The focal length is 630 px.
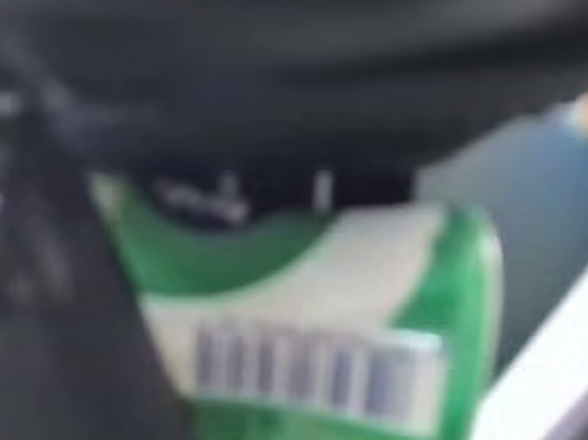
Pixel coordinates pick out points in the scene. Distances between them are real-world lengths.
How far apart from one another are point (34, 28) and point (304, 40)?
22 mm

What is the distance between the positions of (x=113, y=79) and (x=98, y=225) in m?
0.014

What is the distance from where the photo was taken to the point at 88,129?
63 mm

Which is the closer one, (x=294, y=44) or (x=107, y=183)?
(x=294, y=44)

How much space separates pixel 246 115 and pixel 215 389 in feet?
0.121

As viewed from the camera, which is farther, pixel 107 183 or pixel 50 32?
pixel 107 183

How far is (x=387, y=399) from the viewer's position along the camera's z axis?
0.080 metres

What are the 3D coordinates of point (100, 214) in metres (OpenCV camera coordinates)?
(-0.019, 0.000, 0.062)

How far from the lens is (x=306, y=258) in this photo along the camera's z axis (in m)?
0.084

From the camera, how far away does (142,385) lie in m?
0.063

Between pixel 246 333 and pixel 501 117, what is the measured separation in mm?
40

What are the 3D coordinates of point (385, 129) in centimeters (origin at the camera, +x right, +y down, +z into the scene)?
(1.0, -0.9, 6.8)

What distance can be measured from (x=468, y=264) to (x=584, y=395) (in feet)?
0.528

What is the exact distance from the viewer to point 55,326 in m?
0.055

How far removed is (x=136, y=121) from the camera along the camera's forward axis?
0.062 metres

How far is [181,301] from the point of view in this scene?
8.1cm

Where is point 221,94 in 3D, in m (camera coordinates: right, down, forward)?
(-0.007, -0.011, 0.059)

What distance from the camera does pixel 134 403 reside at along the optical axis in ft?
0.203

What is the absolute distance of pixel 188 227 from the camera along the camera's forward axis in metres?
0.085
